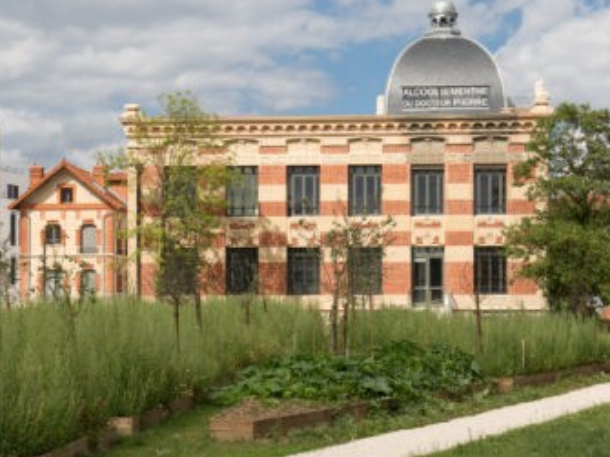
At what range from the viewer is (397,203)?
5032 cm

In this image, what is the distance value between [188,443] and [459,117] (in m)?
38.7

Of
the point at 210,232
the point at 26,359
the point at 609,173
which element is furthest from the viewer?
the point at 210,232

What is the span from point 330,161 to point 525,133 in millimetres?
9500

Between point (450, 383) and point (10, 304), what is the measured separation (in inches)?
299

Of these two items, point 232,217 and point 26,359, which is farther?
point 232,217

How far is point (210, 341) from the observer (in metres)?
18.7

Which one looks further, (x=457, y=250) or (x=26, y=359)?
(x=457, y=250)

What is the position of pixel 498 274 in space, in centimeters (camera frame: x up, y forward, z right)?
(-218, 5007, 928)

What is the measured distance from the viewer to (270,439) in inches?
537

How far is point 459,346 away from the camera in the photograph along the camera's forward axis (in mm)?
21148

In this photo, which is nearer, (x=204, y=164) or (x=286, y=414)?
(x=286, y=414)

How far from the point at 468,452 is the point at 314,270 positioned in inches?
1531

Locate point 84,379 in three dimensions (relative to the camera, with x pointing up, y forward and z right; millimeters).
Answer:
(-1956, 13595, -2854)

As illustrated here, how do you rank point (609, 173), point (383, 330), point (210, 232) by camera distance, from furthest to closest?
point (210, 232), point (609, 173), point (383, 330)

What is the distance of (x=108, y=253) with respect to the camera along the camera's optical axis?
60.0m

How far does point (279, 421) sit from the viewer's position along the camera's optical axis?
13956mm

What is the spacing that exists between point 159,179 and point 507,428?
3805 cm

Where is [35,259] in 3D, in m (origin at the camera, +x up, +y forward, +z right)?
(-1.76, 59.92, -15.44)

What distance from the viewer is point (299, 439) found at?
13497mm

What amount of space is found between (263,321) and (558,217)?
19.9m

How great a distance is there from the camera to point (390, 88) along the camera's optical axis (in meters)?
53.2

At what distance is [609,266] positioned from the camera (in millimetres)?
35208
